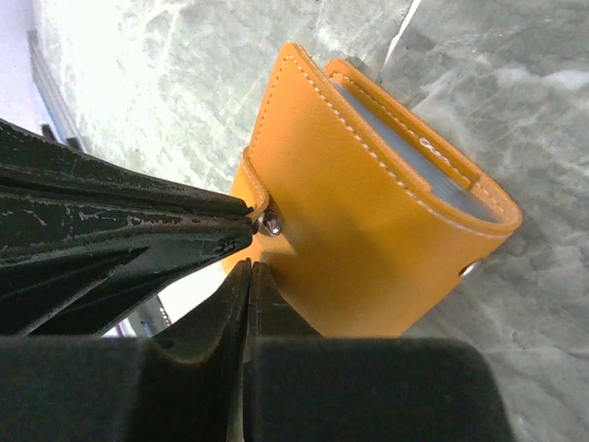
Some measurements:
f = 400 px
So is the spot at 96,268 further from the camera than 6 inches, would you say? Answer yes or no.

No

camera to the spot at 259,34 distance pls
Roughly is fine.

About 6 inches

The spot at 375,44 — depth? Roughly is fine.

About 5 inches

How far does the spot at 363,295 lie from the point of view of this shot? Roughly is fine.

About 4 inches

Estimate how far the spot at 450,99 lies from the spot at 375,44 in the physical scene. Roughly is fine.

About 1 inch

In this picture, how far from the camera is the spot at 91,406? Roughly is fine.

About 1 inch

